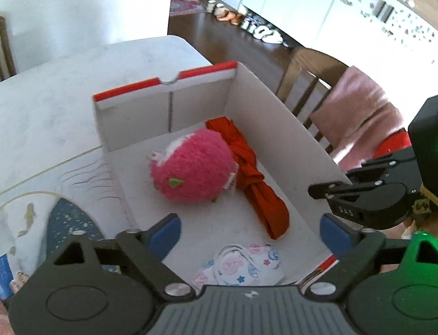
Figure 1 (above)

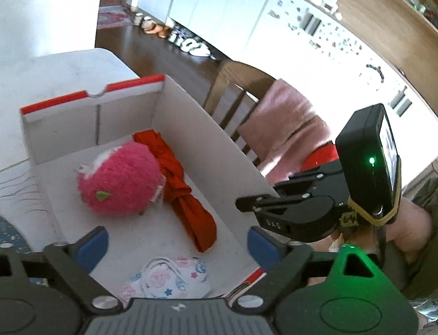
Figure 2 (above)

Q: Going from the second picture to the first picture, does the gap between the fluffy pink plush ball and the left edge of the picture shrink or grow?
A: grow
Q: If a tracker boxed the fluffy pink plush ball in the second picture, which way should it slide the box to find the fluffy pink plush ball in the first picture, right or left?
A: right
